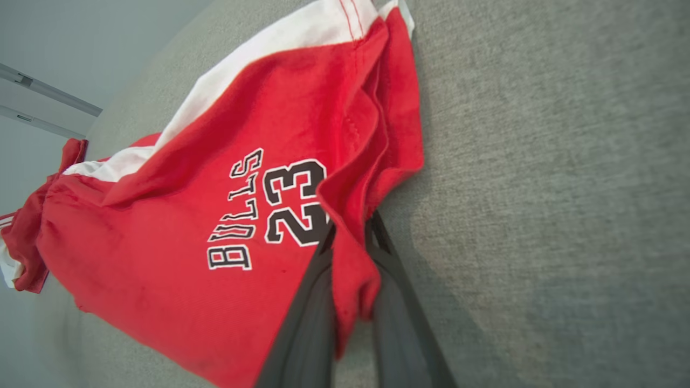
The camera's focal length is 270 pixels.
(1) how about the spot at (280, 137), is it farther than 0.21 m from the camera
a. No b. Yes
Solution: a.
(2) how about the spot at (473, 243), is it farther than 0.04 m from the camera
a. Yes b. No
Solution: a.
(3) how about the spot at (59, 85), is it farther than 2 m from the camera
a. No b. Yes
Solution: a.
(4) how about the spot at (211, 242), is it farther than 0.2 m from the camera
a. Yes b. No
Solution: b.
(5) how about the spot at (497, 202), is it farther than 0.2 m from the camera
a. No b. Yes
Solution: a.
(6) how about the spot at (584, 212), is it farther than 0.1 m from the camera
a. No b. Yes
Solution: a.
